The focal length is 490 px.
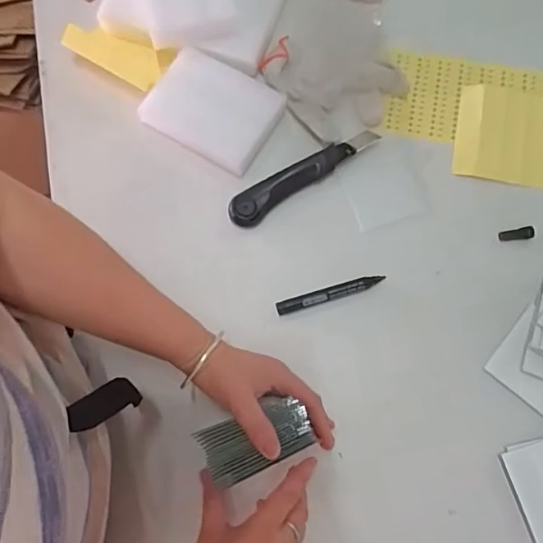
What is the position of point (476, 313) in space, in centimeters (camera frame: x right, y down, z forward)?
(21.4, 4.4, 50.8)

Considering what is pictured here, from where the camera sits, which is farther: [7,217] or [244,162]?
[244,162]

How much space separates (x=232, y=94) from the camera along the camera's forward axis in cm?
54.4

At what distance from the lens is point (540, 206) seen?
53.9 centimetres

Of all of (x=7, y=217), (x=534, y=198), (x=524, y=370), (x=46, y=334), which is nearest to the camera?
(x=7, y=217)

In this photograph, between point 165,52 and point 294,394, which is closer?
point 294,394

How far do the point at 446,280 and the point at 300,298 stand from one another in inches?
6.24

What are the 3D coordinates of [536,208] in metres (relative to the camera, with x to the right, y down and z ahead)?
(0.292, -0.069, 0.537)

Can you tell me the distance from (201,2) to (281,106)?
0.22 metres

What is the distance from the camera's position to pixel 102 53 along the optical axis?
1.891 ft

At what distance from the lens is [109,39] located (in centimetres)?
58.7

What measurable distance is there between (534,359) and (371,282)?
17.7cm

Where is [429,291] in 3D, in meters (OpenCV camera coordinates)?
(0.168, 0.021, 0.517)

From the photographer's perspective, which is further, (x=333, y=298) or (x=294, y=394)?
(x=333, y=298)

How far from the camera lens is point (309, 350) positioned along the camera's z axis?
1.737 feet

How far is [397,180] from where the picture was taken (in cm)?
54.5

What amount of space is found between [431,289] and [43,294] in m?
0.37

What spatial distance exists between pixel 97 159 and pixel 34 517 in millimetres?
400

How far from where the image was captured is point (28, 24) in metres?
0.67

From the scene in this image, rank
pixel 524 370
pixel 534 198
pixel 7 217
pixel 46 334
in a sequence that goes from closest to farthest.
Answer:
pixel 7 217 → pixel 46 334 → pixel 524 370 → pixel 534 198

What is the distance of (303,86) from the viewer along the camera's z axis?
1.866 ft

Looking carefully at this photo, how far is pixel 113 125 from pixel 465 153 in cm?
40.2

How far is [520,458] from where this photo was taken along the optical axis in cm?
46.7
